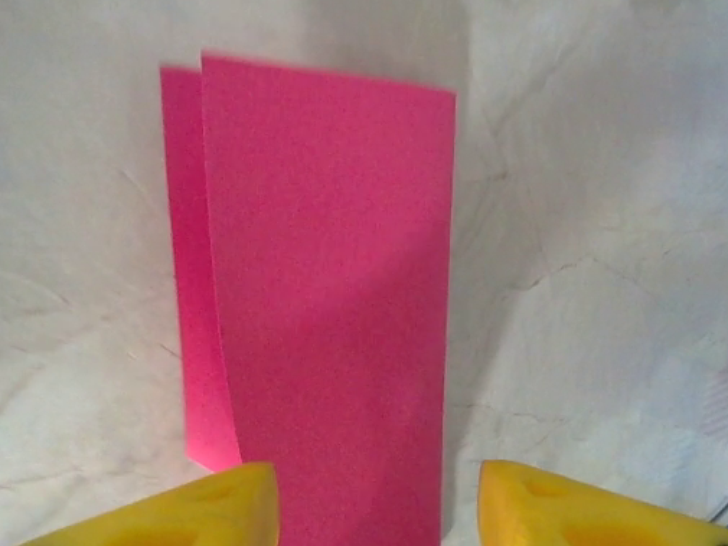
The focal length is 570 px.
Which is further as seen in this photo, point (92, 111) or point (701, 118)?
point (701, 118)

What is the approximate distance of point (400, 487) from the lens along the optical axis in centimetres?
19.7

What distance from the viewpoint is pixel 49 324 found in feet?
0.396

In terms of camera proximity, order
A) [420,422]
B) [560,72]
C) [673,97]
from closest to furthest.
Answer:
[420,422] → [560,72] → [673,97]

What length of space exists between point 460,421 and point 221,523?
0.551 ft

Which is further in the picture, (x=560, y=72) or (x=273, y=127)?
(x=560, y=72)

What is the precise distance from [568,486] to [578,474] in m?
0.259

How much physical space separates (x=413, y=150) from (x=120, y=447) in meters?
0.115

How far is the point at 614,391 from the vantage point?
31.9 cm

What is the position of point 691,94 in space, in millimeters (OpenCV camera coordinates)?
(188, -103, 321)

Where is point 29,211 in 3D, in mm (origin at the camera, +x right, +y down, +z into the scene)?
(-68, -13, 115)

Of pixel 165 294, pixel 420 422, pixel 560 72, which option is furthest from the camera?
pixel 560 72

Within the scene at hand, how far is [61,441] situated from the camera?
0.414ft

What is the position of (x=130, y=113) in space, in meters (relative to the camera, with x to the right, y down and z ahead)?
(-0.051, -0.035, 0.124)

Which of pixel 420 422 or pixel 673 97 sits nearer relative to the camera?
pixel 420 422

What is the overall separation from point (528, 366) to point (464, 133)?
113mm

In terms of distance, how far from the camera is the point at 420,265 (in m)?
0.186

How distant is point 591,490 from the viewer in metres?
0.077

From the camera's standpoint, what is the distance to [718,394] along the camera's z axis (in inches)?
18.08

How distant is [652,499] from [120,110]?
16.67 inches

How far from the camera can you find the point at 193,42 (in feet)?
0.428

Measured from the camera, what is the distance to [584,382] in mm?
292

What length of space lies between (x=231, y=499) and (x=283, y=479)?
84 mm
